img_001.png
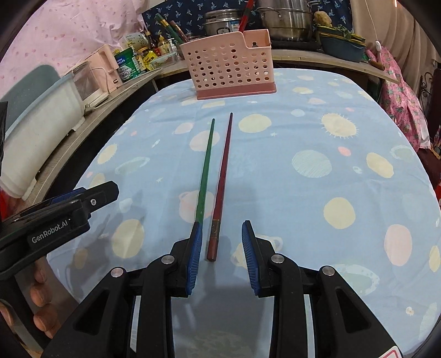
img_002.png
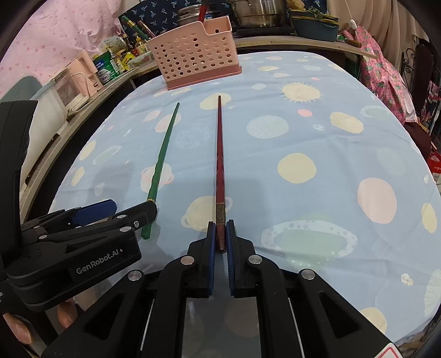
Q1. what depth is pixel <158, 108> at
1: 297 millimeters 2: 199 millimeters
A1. 1

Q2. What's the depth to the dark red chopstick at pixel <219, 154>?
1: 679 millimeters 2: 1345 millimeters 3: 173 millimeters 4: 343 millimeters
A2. 3

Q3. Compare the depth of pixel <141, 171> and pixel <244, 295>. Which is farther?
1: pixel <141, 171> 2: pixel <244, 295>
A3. 1

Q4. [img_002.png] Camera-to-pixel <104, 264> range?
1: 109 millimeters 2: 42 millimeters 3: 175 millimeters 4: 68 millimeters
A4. 4

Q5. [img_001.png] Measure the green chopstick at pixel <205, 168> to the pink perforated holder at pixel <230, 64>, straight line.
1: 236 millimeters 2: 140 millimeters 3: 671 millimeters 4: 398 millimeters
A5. 1

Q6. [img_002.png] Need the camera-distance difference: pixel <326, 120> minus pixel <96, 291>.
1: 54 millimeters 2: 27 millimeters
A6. 1

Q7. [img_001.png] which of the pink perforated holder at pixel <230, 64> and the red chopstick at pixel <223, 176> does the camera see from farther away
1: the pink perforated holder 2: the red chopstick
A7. 1

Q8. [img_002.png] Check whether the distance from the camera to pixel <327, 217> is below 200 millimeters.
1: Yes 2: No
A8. 1

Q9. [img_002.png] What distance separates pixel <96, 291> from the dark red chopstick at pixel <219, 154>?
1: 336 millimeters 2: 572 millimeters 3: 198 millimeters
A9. 3

